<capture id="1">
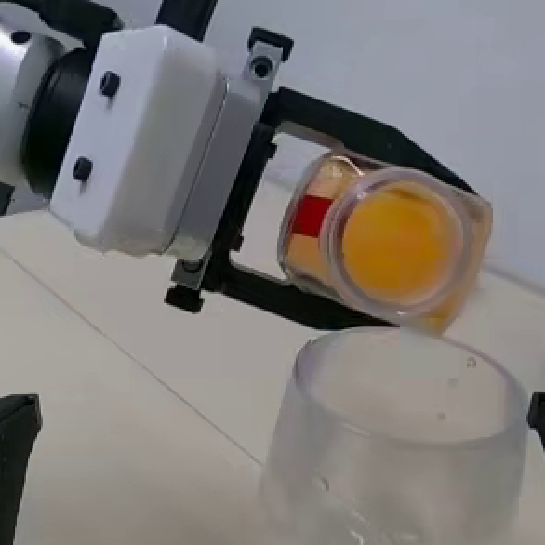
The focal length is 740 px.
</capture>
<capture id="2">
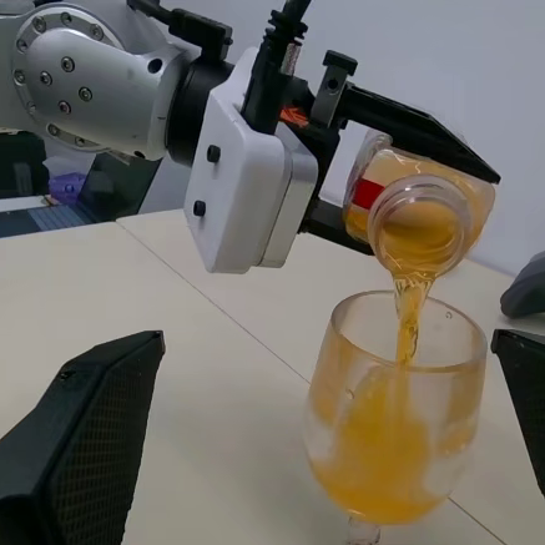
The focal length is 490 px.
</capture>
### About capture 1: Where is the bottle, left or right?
Right.

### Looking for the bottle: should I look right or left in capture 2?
Right.

